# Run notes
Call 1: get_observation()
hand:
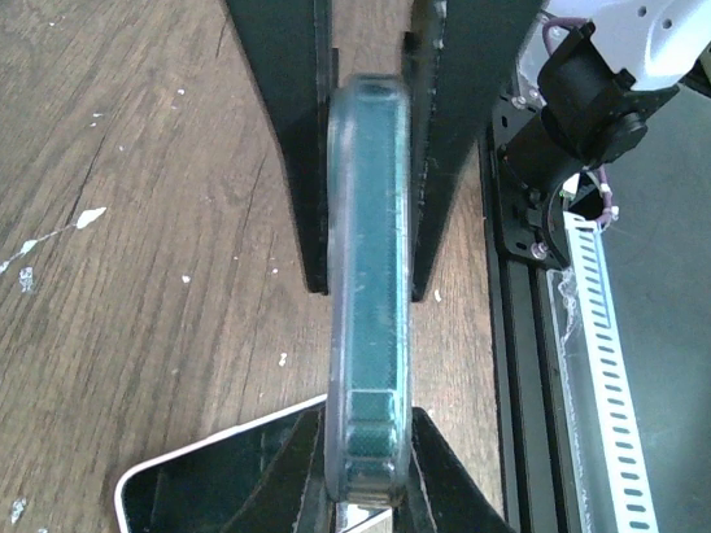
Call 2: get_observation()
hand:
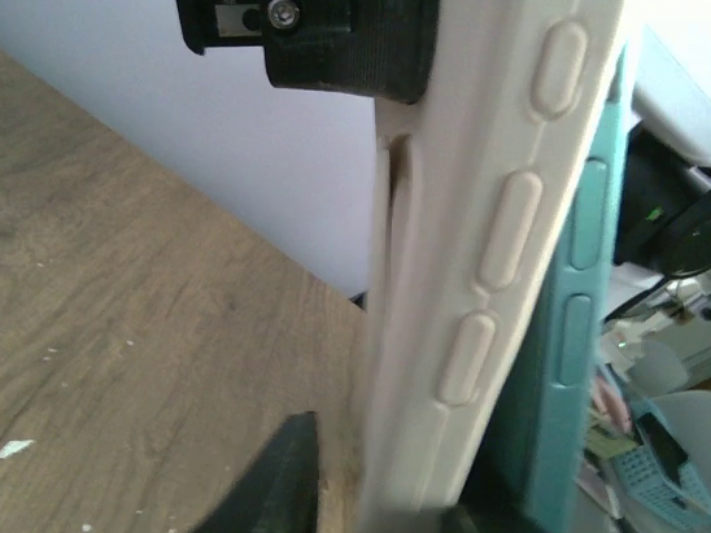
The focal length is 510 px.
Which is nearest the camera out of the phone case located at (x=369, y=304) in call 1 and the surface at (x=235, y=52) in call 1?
The phone case located at (x=369, y=304) in call 1 is closer to the camera.
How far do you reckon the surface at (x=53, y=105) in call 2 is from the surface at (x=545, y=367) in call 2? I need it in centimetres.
Around 67.8 cm.
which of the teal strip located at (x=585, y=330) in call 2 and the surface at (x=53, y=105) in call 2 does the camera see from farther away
the surface at (x=53, y=105) in call 2
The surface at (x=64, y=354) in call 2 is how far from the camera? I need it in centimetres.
The camera is 39.4 cm from the surface at (x=64, y=354) in call 2.
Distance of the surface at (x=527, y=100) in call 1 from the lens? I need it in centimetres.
Maybe 53.8 cm.
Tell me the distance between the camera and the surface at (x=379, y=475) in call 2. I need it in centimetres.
Its depth is about 6.5 cm.
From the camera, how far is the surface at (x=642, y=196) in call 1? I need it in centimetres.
Roughly 54.7 cm.
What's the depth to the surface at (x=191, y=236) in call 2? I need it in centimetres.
The depth is 60.0 cm.
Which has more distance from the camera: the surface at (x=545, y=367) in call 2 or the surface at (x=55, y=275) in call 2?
The surface at (x=55, y=275) in call 2.
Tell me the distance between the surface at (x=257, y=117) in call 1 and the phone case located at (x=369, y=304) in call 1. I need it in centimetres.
That's roughly 35.8 cm.
